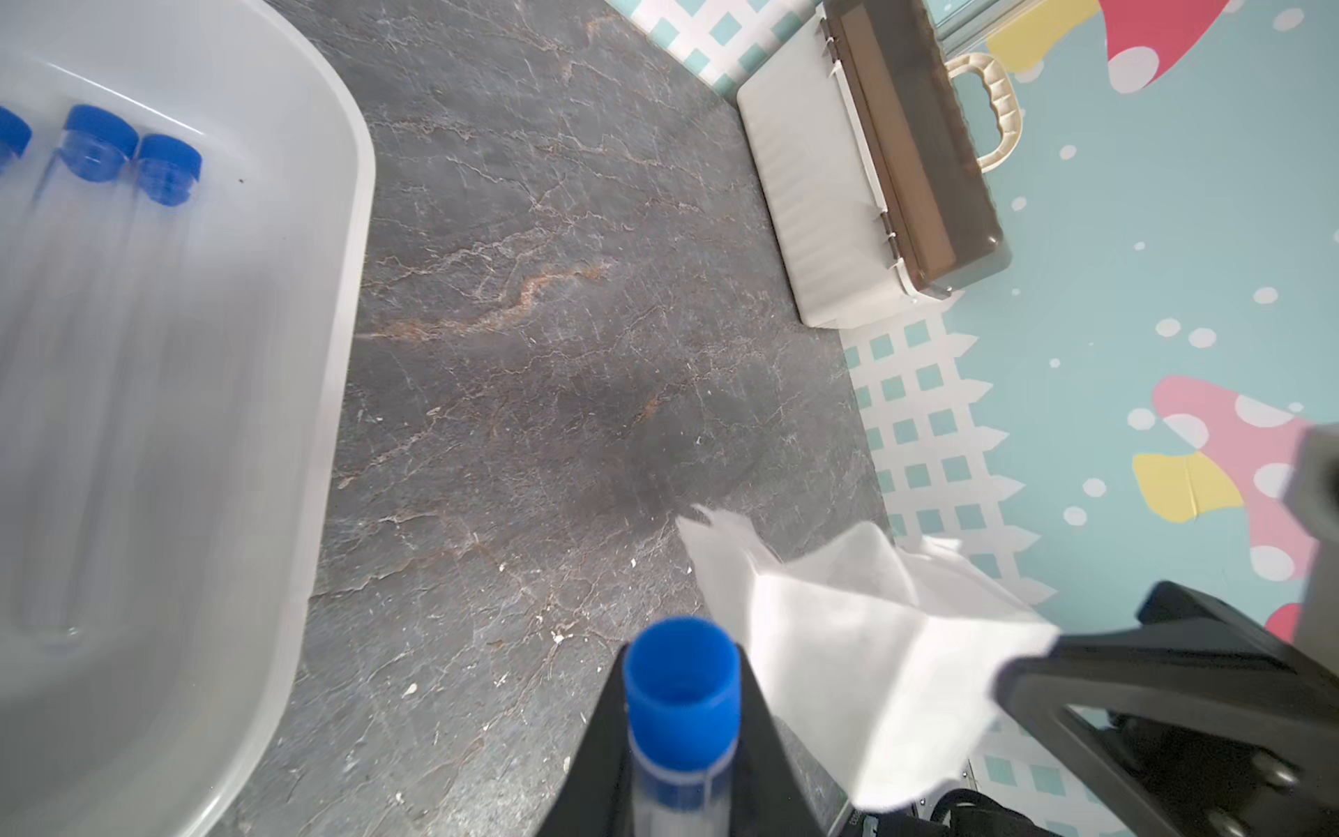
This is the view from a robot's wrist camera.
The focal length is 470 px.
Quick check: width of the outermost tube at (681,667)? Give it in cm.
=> 1.6 cm
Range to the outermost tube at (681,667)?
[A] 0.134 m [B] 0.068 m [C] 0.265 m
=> B
